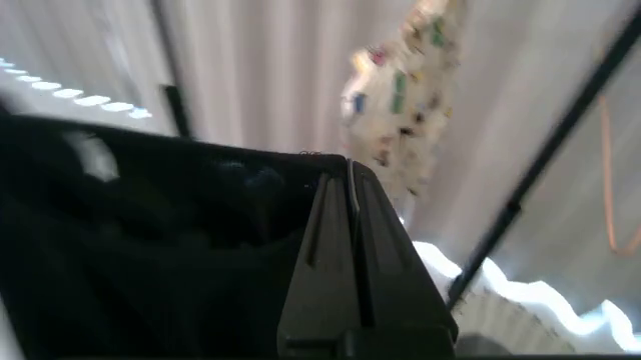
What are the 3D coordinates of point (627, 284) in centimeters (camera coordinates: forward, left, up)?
(85.4, -83.9, -28.4)

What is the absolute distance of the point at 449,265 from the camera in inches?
49.42

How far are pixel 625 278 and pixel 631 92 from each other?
1.636 ft

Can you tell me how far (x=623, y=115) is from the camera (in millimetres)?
720

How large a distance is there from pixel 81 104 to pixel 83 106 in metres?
0.032

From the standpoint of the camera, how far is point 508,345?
0.751 meters

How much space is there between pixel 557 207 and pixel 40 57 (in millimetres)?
2780

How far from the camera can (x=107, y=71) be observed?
1819 millimetres

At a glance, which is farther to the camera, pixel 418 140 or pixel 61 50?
pixel 61 50

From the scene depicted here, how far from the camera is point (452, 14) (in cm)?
44.9

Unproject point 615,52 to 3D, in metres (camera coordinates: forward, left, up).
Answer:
(0.363, -0.342, 0.145)

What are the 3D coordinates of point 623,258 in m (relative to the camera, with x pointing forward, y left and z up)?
(0.824, -0.799, -0.207)

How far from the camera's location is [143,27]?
4.869ft

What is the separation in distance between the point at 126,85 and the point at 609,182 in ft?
7.043

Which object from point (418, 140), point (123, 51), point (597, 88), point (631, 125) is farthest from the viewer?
point (123, 51)

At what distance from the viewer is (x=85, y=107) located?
192.2 centimetres

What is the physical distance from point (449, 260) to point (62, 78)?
248.9 centimetres

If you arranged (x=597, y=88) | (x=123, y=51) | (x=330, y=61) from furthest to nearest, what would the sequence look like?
(x=123, y=51), (x=330, y=61), (x=597, y=88)

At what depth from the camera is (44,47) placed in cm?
193.5

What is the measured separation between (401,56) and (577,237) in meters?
0.781

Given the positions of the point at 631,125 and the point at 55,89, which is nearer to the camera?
the point at 631,125

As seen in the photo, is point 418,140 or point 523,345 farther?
point 523,345

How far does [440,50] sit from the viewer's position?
476 millimetres
